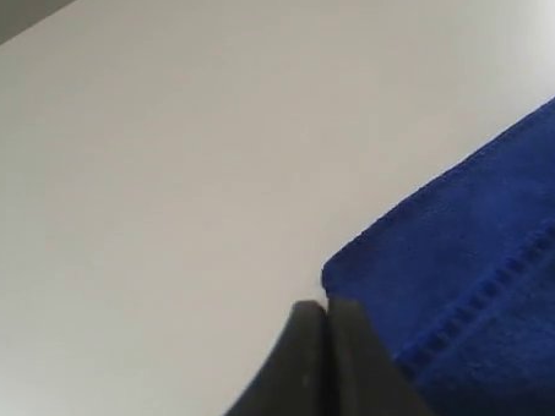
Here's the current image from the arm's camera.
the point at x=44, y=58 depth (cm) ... 41.8
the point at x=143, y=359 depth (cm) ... 27.5
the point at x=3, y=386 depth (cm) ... 29.1
